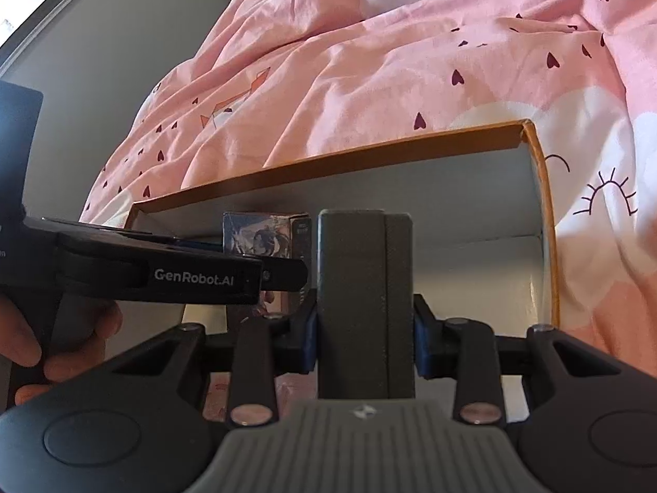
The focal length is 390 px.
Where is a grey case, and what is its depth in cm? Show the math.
Pixel: (366, 301)
Opposite edges: (317, 304), (412, 304)
Size in pixels = 412 - 317 = 95 px
Real size ≈ 2.9 cm
Distance from the camera = focal length × real size / size in pixels = 390 × 2.9 / 95 = 11.9 cm
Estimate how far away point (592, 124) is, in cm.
24.4
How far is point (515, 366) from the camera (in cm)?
8.6
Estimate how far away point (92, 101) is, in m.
1.145
